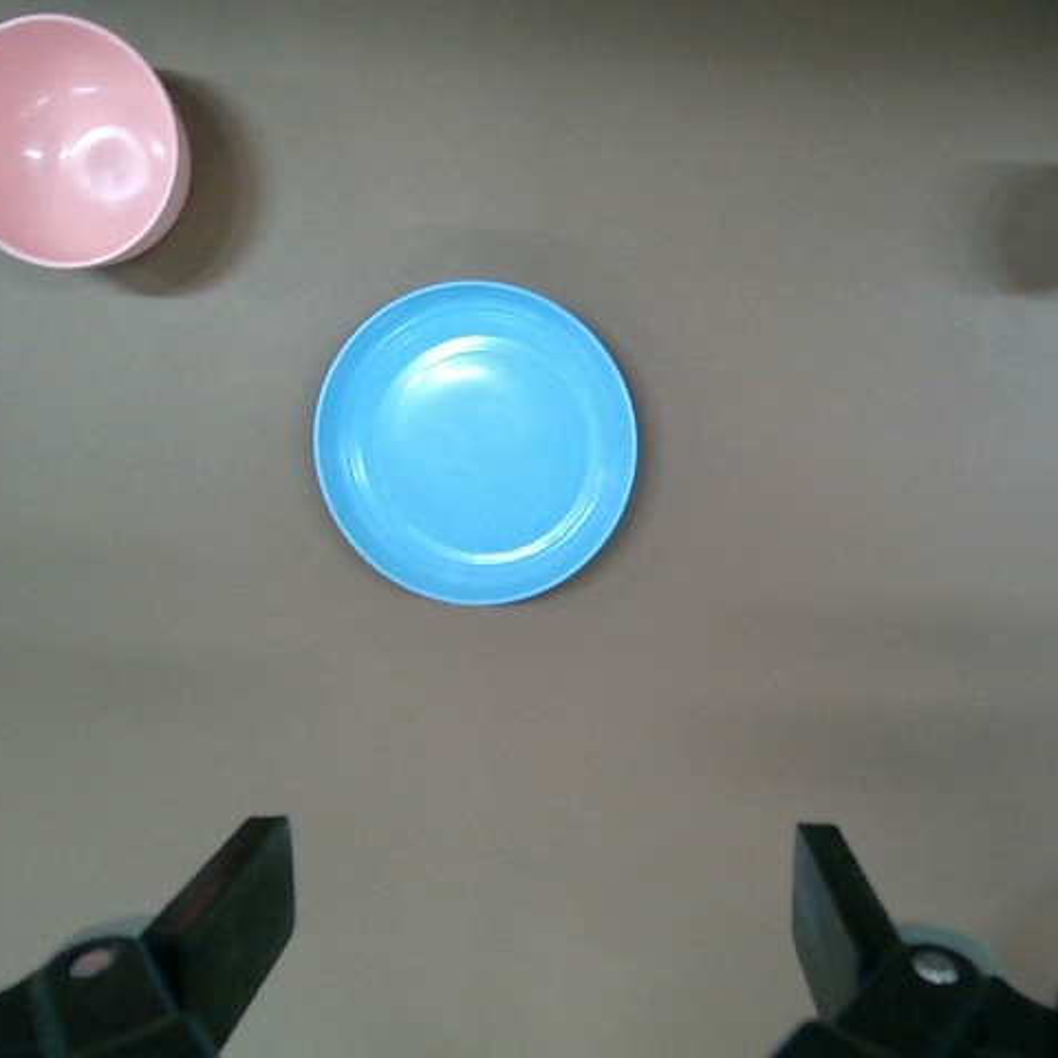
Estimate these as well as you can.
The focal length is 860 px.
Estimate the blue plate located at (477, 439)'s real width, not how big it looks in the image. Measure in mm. Somewhere near 202 millimetres.
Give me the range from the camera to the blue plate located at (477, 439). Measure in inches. I'd estimate 21.3 inches.
